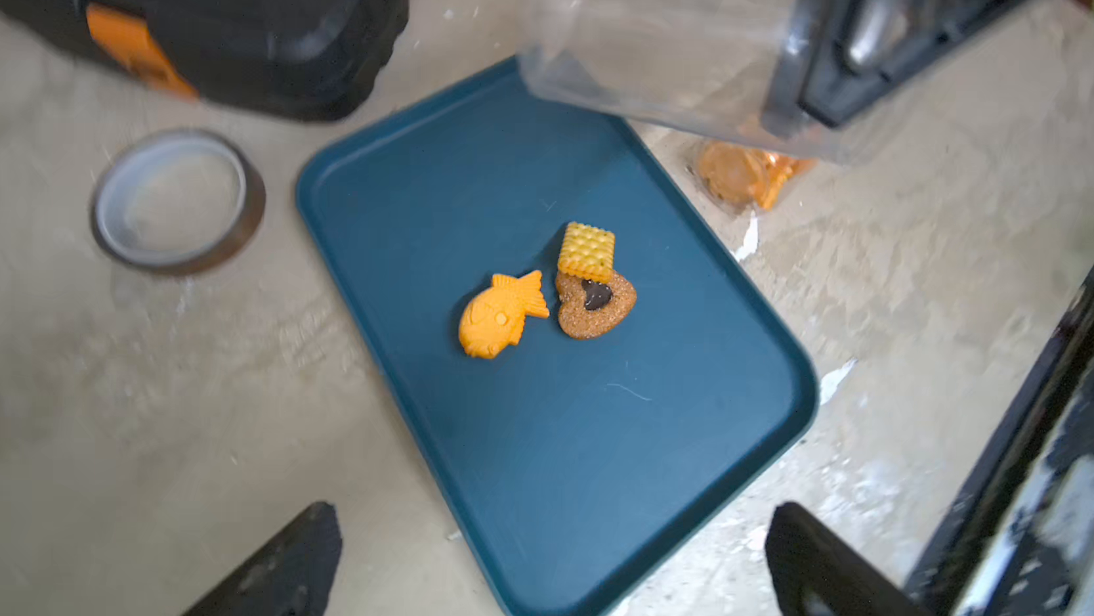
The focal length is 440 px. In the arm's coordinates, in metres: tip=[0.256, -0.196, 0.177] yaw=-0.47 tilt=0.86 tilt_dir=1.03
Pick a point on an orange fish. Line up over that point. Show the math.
Orange fish: at (504, 314)
Spot straight below the gripper: (532, 496)
Offset right in the picture ≈ -0.018 m
Offset up in the picture ≈ 0.092 m
Picture right, in the arm's axes = (cos(yaw), sin(yaw)) = (cos(-0.47), sin(-0.47)) = (0.892, -0.453)
Picture up, in the arm's axes = (-sin(yaw), cos(yaw)) = (0.453, 0.892)
Move = offset right × picture right + offset up × picture up = -0.018 × (0.892, -0.453) + 0.092 × (0.453, 0.892) = (0.026, 0.090) m
Target = tip + move = (0.256, -0.196) + (0.026, 0.090) = (0.282, -0.106) m
Length of the move = √(0.026² + 0.090²) = 0.094 m
Lined up to begin with (within 0.02 m)? 0.094 ≥ 0.02, so no
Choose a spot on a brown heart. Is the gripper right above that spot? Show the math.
Brown heart: at (590, 296)
Spot straight below the gripper: (532, 496)
Offset right in the picture ≈ 0.034 m
Offset up in the picture ≈ 0.106 m
Picture right, in the arm's axes = (cos(yaw), sin(yaw)) = (cos(-0.47), sin(-0.47)) = (0.892, -0.453)
Picture up, in the arm's axes = (-sin(yaw), cos(yaw)) = (0.453, 0.892)
Move = offset right × picture right + offset up × picture up = 0.034 × (0.892, -0.453) + 0.106 × (0.453, 0.892) = (0.078, 0.079) m
Target = tip + move = (0.256, -0.196) + (0.078, 0.079) = (0.334, -0.117) m
Length of the move = √(0.078² + 0.079²) = 0.111 m
Lined up (within 0.02 m)? 0.111 ≥ 0.02, so no
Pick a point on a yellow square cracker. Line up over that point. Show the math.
Yellow square cracker: at (585, 247)
Spot straight below the gripper: (532, 496)
Offset right in the picture ≈ 0.031 m
Offset up in the picture ≈ 0.131 m
Picture right, in the arm's axes = (cos(yaw), sin(yaw)) = (cos(-0.47), sin(-0.47)) = (0.892, -0.453)
Picture up, in the arm's axes = (-sin(yaw), cos(yaw)) = (0.453, 0.892)
Move = offset right × picture right + offset up × picture up = 0.031 × (0.892, -0.453) + 0.131 × (0.453, 0.892) = (0.087, 0.103) m
Target = tip + move = (0.256, -0.196) + (0.087, 0.103) = (0.343, -0.093) m
Length of the move = √(0.087² + 0.103²) = 0.135 m
Lined up to begin with (within 0.02 m)? 0.135 ≥ 0.02, so no
